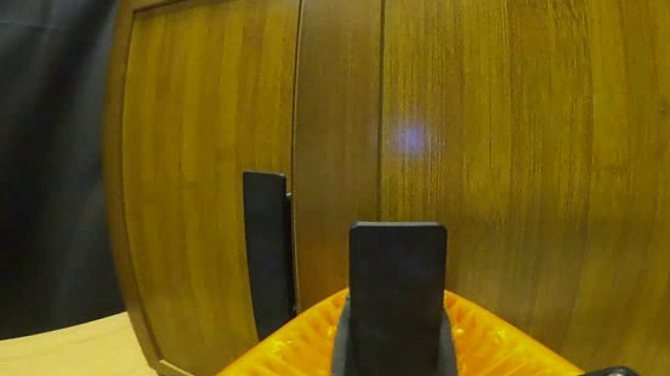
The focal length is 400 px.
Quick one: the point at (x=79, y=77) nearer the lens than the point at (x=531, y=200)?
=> nope
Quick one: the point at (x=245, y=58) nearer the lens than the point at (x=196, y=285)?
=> yep
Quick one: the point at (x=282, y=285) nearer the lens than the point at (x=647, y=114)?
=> nope
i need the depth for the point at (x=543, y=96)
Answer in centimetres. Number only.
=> 15.1
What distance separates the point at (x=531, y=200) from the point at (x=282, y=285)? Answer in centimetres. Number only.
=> 17.3
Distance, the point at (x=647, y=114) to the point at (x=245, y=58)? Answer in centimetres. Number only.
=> 27.7
